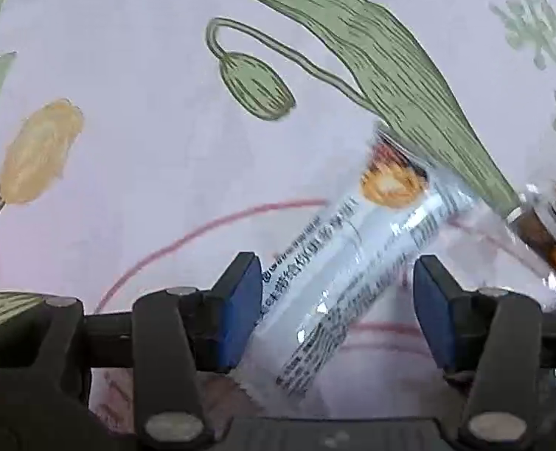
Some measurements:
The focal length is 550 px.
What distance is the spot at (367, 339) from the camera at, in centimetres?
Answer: 17.8 centimetres
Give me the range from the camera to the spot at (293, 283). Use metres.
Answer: 0.163 metres
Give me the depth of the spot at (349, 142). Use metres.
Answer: 0.208 metres
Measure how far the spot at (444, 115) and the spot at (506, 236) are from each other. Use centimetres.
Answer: 5.7 centimetres
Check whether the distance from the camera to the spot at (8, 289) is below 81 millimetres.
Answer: No
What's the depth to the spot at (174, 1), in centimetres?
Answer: 24.3 centimetres
